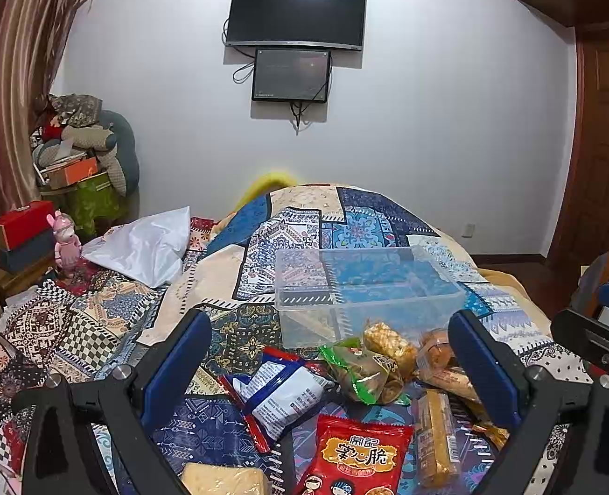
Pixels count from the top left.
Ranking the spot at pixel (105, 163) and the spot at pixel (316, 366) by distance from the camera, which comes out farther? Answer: the spot at pixel (105, 163)
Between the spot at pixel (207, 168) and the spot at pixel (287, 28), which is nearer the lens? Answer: the spot at pixel (287, 28)
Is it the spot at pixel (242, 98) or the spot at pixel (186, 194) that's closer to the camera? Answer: the spot at pixel (242, 98)
